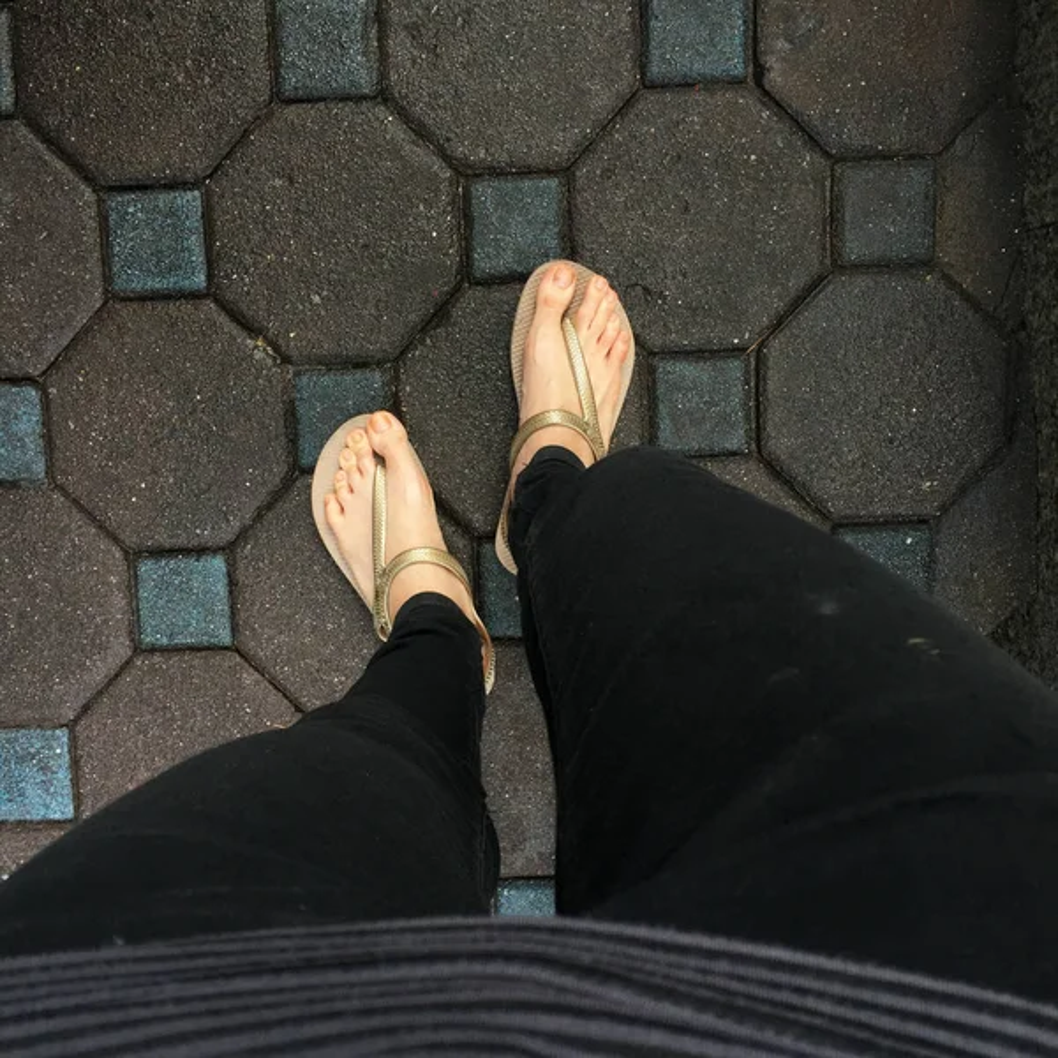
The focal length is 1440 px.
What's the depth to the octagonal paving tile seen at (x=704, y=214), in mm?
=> about 1120 millimeters
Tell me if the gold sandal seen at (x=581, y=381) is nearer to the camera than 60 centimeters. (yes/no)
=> no
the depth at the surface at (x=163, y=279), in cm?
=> about 113.0 centimeters
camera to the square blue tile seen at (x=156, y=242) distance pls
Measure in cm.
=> about 112.7 centimeters
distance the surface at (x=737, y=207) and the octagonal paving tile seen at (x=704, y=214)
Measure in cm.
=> about 2.6 centimeters
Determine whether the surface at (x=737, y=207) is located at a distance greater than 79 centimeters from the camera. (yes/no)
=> yes
